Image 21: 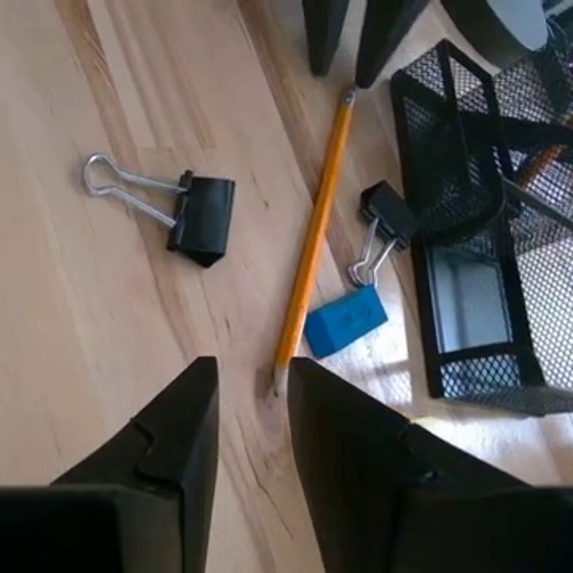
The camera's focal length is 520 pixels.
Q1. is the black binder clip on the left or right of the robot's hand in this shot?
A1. left

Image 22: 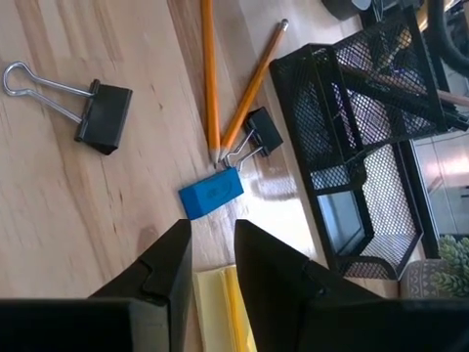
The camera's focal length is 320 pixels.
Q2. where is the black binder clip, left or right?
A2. left

